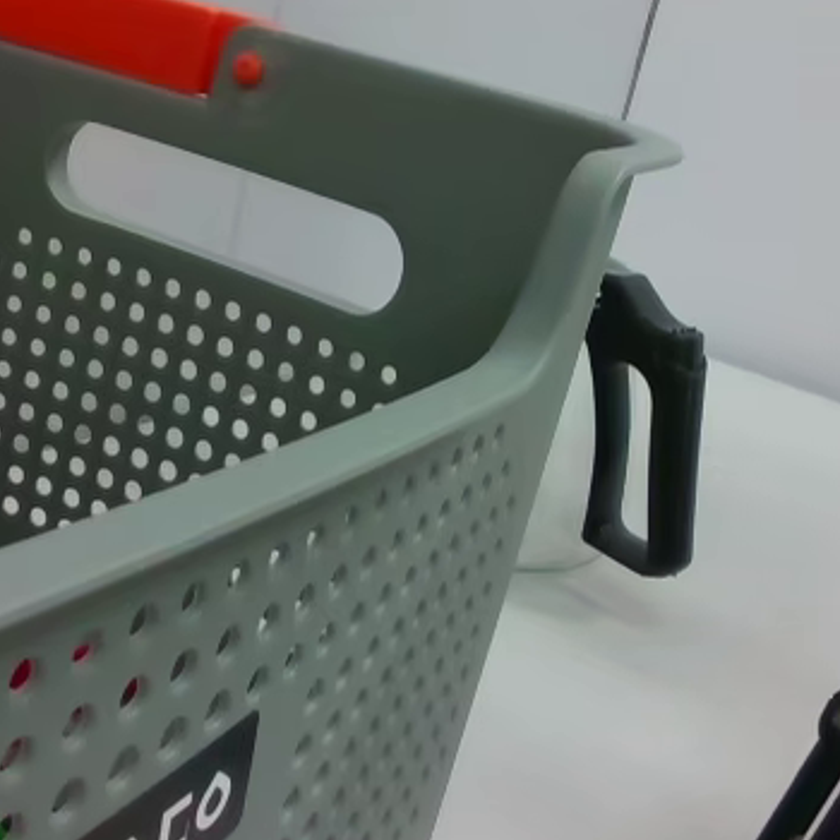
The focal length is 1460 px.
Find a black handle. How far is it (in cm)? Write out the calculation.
Location: (634, 332)
Edges: (642, 572), (646, 279)
Size in pixels = √((646 − 642)² + (572 − 279)²) = 293 px
Physical size ≈ 10.5 cm
Distance from the camera = focal length × physical size / size in pixels = 1460 × 10.5 / 293 = 52.3 cm
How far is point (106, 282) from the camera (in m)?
0.413
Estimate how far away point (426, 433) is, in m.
0.217
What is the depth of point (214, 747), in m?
0.209
